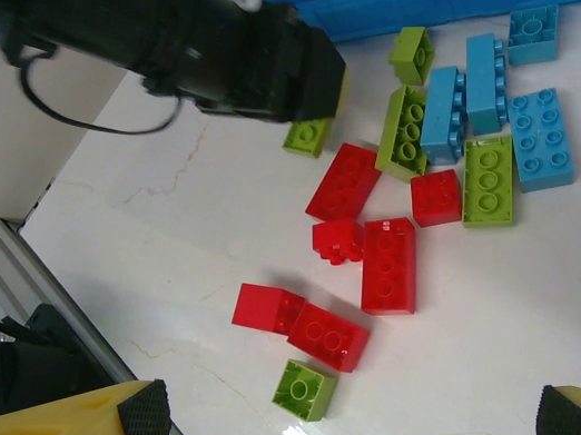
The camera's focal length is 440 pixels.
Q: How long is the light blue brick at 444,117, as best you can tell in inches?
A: 2.7
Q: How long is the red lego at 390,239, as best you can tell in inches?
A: 2.5
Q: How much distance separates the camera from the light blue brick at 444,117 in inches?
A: 11.8
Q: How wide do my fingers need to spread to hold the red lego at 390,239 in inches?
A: 1.4
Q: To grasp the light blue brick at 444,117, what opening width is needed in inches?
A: 1.2
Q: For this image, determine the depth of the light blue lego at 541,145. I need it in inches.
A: 11.0
